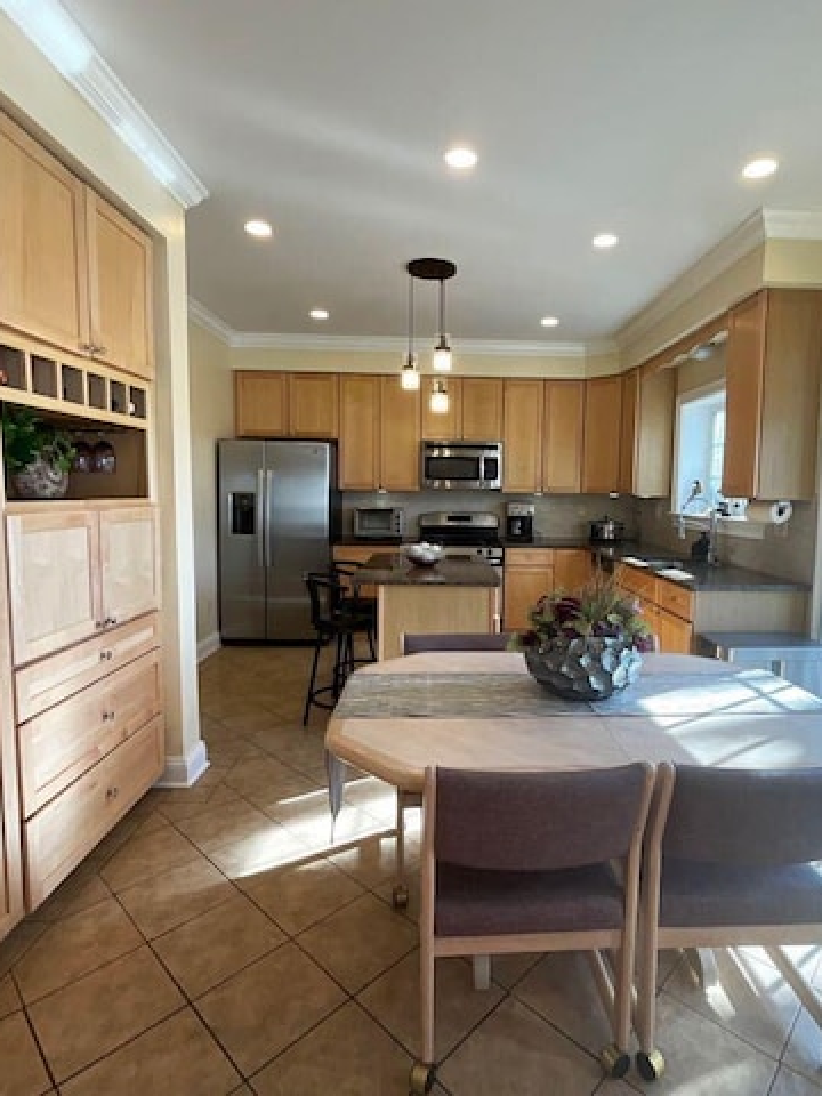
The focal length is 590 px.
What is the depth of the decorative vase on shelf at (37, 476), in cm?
190.3
